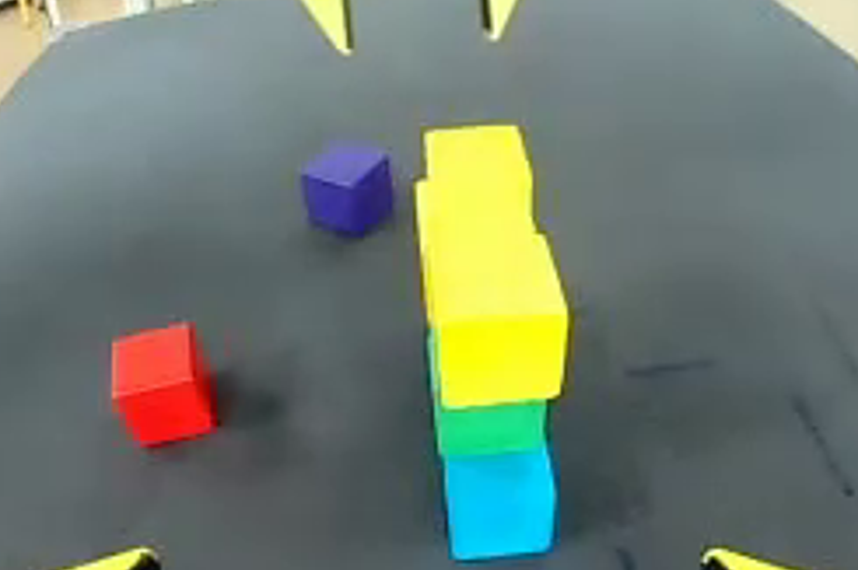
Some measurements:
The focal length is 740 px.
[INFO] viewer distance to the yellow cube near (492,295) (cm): 17
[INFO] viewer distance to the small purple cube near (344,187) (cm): 32
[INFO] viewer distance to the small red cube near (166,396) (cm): 24
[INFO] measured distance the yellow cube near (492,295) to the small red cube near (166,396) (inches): 5
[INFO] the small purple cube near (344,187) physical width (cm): 4
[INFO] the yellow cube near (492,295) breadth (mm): 31
